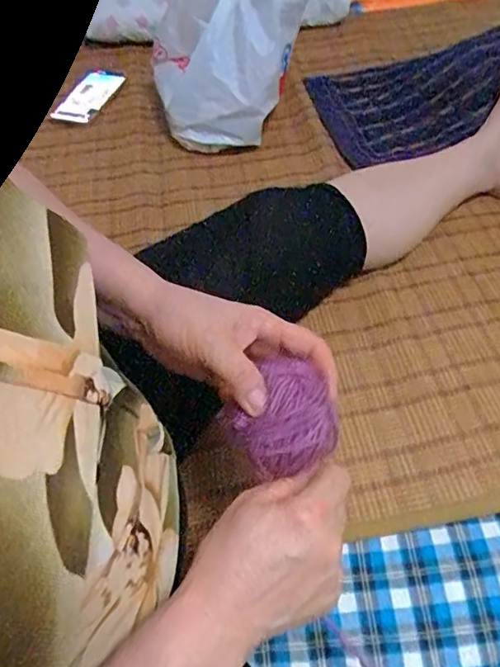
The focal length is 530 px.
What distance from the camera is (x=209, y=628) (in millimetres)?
281

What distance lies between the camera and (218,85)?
762 mm

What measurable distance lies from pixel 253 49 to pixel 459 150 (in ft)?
1.05

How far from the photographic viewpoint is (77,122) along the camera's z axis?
2.859ft

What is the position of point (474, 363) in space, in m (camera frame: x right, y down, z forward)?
(0.232, 0.031, 0.547)

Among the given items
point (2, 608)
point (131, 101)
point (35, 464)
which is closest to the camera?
point (2, 608)

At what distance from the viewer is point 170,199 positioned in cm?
75.8

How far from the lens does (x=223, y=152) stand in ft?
2.67

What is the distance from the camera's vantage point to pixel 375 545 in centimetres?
45.3

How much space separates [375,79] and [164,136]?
381 mm

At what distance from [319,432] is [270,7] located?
0.64 m

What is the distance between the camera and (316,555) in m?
0.30

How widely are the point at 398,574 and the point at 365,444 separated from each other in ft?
0.38

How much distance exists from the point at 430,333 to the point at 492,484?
178mm

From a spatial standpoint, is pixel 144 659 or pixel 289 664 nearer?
pixel 144 659

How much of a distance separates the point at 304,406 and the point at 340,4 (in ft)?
2.96

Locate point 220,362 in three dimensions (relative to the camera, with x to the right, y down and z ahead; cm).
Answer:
(-1.8, 1.8, 32.7)

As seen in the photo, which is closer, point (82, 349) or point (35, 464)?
point (35, 464)

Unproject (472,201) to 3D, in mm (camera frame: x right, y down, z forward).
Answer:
(305, -180, 722)

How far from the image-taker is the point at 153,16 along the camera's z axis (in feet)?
3.18

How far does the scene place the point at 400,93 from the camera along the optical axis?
0.87m

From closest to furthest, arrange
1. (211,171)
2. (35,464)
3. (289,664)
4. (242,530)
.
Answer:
(35,464) < (242,530) < (289,664) < (211,171)

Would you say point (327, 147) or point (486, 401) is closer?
point (486, 401)
